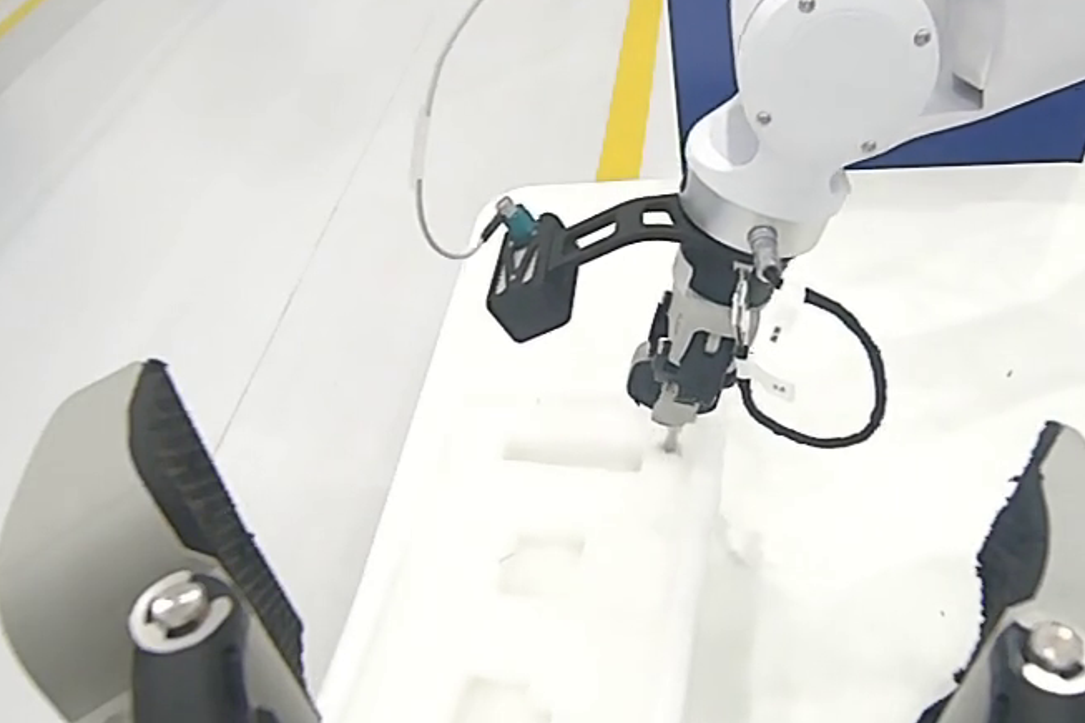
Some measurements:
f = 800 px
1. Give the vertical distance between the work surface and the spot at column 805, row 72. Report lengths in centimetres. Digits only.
30.2
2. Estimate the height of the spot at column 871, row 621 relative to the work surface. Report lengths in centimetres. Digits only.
0.0
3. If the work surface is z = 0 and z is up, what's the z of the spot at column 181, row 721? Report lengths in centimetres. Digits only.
39.6
